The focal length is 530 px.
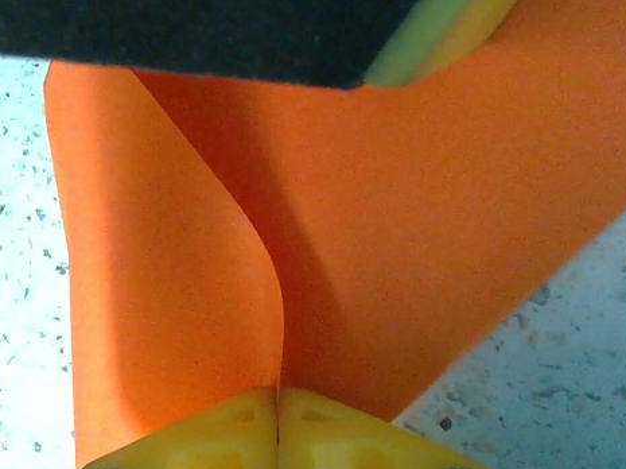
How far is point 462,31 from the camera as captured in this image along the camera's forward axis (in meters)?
0.053

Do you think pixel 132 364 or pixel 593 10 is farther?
pixel 132 364

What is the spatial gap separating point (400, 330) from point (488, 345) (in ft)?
0.044

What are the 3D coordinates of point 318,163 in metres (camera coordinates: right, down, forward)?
(0.001, -0.011, 0.085)

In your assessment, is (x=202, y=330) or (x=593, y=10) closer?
(x=593, y=10)

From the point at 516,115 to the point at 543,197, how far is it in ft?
0.040

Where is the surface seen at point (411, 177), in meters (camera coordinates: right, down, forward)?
(0.015, -0.009, 0.081)

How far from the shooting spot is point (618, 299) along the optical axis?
0.078 metres

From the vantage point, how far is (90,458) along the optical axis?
4.28 inches

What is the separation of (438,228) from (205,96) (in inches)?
1.79

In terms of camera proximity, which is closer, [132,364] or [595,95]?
[595,95]

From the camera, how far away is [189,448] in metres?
0.070

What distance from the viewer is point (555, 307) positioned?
0.265ft

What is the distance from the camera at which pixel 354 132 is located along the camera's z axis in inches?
3.27

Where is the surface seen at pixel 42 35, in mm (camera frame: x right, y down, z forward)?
(-19, -14, 34)

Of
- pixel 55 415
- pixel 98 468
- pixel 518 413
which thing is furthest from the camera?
pixel 55 415

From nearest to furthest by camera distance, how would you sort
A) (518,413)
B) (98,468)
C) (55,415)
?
1. (98,468)
2. (518,413)
3. (55,415)

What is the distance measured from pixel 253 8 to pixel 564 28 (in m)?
0.053

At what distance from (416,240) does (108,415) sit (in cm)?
7.0

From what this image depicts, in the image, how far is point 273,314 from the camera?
9.2 cm

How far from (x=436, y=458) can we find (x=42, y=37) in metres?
0.063

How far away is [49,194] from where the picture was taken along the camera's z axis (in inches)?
4.19

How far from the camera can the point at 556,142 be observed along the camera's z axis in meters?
0.075
